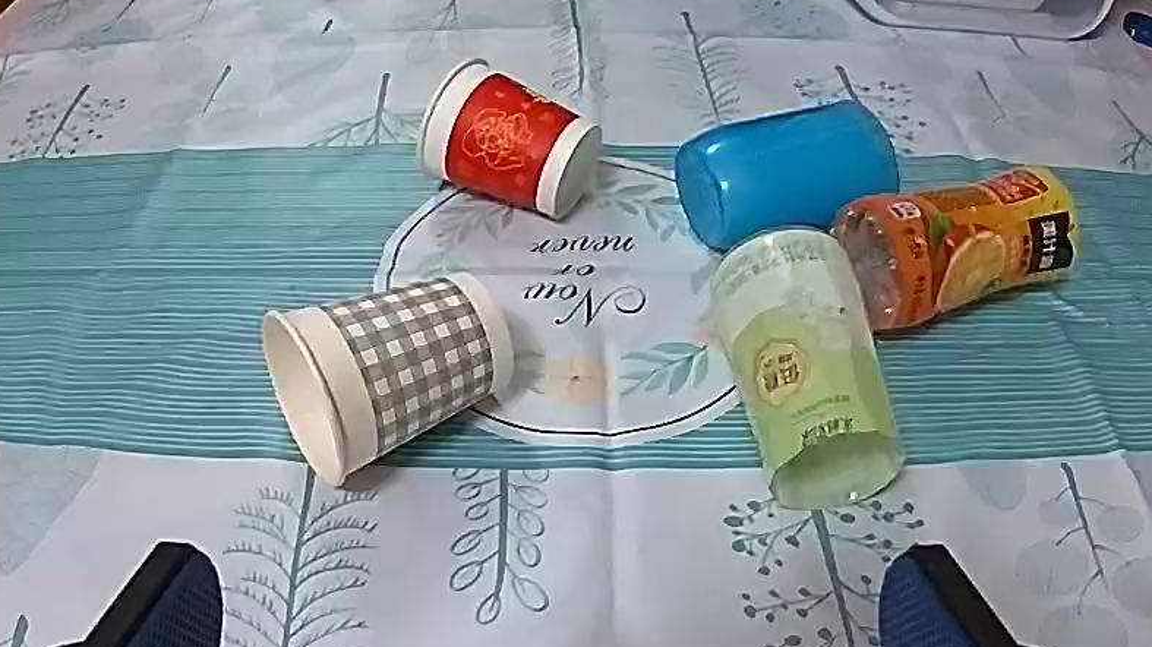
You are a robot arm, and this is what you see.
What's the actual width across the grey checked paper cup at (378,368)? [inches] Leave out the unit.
2.3
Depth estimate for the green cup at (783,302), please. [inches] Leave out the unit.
13.8
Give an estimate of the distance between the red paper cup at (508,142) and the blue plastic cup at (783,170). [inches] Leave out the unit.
5.4
